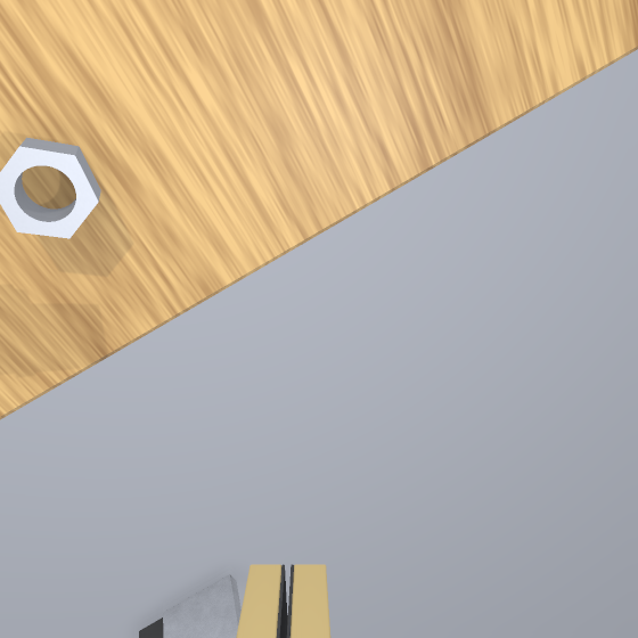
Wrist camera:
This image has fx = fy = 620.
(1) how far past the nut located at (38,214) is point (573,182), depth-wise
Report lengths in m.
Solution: 1.12 m
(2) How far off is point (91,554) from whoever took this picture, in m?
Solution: 1.43 m
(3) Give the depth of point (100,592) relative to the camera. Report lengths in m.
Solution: 1.48 m
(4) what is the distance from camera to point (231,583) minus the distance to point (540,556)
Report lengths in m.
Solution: -0.31 m
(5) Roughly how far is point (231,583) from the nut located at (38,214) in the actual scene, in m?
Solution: 1.51 m
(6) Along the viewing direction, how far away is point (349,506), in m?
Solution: 1.56 m
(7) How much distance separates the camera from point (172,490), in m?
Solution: 1.40 m
